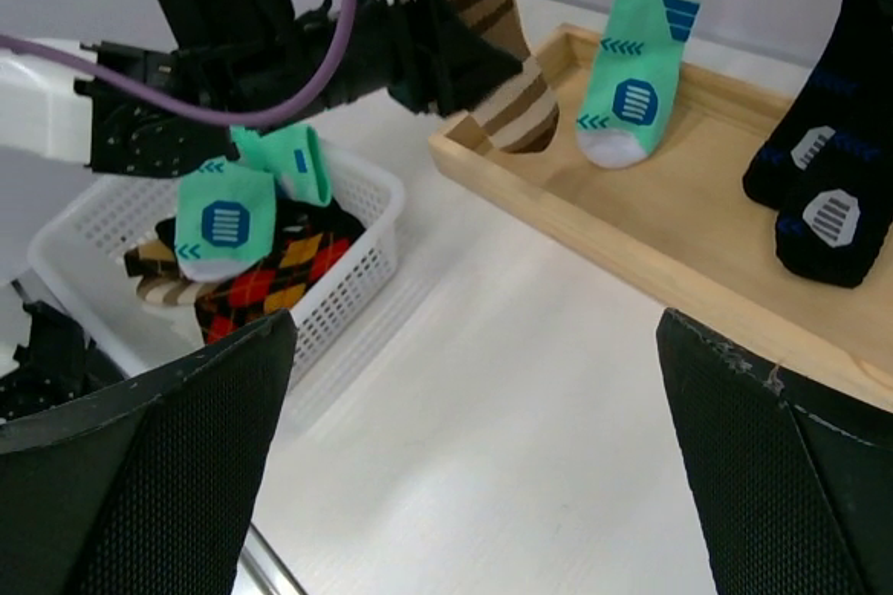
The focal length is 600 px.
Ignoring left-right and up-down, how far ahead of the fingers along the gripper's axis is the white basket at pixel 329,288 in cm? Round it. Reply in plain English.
About 20 cm.
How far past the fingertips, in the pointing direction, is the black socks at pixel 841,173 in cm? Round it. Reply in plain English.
27 cm forward.
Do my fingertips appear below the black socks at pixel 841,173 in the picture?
Yes.
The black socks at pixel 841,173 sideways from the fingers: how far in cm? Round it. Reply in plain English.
29 cm to the right, more or less.
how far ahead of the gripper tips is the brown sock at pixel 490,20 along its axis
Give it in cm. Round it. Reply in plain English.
32 cm in the pointing direction.
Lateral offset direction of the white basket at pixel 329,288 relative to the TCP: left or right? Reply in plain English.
The answer is left.
